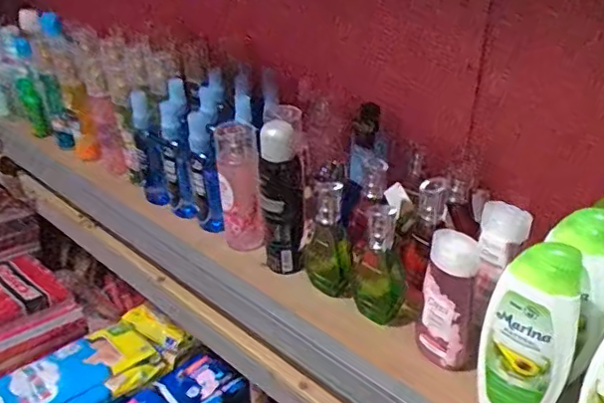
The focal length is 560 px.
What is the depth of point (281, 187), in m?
0.568
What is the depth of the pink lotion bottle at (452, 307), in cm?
49.8
